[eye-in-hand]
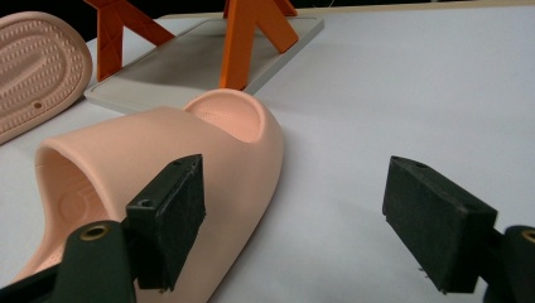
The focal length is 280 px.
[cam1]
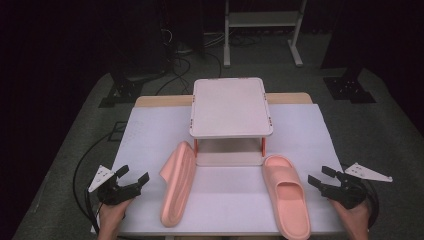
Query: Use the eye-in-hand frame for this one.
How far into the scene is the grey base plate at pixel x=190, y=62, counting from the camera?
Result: roughly 14 inches
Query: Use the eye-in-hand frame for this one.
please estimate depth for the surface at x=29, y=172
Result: roughly 11 inches
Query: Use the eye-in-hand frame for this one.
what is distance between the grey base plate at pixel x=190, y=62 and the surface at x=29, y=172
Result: roughly 8 inches
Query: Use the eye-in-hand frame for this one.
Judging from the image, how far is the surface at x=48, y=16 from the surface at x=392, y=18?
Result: roughly 16 inches
